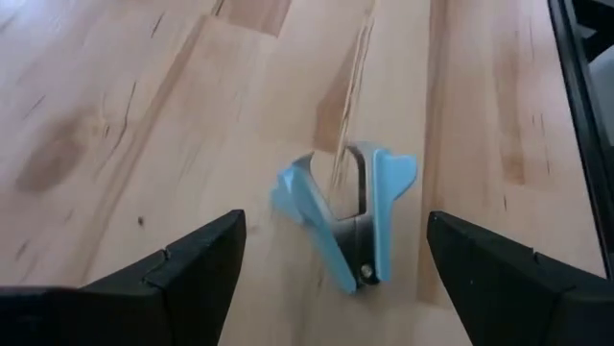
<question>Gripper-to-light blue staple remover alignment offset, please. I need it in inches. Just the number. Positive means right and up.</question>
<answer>(0.2, -0.3)</answer>
